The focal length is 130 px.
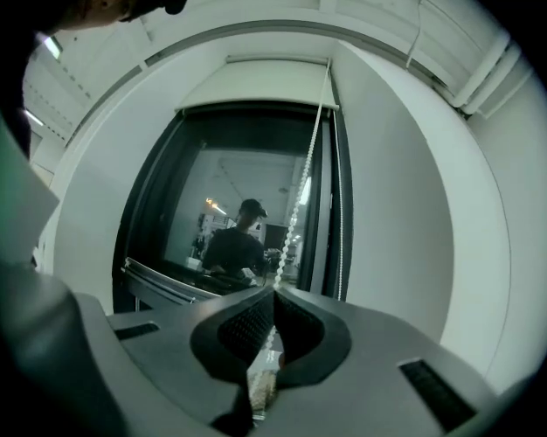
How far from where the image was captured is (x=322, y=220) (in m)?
0.348

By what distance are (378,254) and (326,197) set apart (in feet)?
0.698

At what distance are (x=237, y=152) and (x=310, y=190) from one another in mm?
277

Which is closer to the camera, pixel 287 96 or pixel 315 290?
pixel 315 290

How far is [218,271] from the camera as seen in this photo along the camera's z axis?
332mm

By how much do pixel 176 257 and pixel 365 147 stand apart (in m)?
0.614

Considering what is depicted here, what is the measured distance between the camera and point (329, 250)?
1.088 feet

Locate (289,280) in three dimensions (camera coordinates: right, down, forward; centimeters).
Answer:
(4.3, 16.6, 33.5)

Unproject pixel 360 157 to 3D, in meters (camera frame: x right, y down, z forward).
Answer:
(0.237, -0.166, 0.303)

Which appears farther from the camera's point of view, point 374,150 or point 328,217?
point 328,217

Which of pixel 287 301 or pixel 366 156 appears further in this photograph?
pixel 366 156

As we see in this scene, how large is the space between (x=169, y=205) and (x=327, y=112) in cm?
70.4

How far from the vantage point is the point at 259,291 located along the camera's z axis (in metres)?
0.092

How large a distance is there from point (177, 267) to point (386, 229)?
52.2cm

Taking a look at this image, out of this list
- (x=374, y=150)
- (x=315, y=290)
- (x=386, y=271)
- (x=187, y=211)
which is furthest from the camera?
(x=187, y=211)

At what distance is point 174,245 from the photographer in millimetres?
349

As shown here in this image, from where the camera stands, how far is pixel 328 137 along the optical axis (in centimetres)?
42.5

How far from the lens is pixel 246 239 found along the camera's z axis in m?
0.349

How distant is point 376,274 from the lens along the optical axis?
194 mm

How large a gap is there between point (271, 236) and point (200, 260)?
213mm

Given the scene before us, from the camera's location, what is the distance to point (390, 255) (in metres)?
0.171

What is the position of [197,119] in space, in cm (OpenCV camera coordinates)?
(-35.4, -45.8, 47.5)

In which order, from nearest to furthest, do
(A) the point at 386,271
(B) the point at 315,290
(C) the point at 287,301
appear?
(C) the point at 287,301 → (A) the point at 386,271 → (B) the point at 315,290
